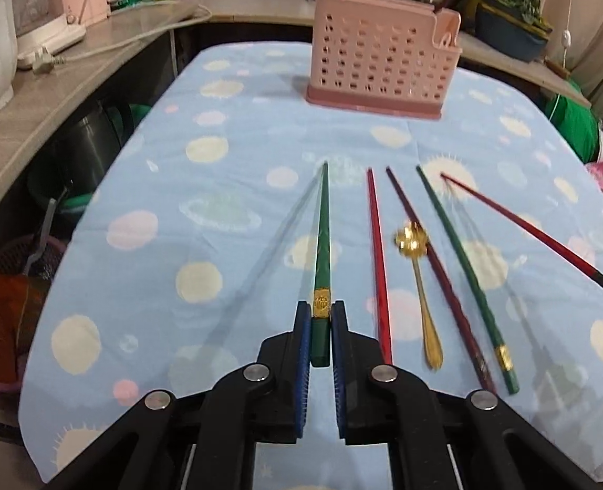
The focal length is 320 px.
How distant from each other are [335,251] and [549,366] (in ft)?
0.67

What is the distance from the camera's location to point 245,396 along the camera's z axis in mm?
68

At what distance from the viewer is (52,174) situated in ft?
1.51

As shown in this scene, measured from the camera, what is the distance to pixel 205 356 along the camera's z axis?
0.639 feet

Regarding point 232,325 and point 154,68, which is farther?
point 154,68

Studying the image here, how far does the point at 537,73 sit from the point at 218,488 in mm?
965

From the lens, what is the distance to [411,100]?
36.5 centimetres

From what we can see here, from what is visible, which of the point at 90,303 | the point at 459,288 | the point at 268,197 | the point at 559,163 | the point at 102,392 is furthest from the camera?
the point at 559,163

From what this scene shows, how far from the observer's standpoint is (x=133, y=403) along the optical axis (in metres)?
0.17

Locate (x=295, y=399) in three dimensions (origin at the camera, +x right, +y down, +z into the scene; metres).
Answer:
(-0.002, 0.037, 0.071)

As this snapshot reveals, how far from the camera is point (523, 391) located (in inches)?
7.10

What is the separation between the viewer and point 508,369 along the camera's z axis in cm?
18.8

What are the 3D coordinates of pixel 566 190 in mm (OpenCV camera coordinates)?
(356, -68, 323)

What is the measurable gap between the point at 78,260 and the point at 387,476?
0.916ft

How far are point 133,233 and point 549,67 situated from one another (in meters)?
1.15

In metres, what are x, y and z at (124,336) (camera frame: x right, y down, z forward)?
(-0.124, 0.065, 0.196)

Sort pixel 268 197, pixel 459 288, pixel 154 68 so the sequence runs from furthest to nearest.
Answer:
pixel 154 68, pixel 268 197, pixel 459 288

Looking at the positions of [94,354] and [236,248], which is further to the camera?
[236,248]

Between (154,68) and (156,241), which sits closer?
(156,241)

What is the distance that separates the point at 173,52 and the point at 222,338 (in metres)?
0.66

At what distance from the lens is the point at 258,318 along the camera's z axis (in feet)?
0.70

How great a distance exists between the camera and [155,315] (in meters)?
0.21

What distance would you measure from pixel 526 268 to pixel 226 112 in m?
0.37
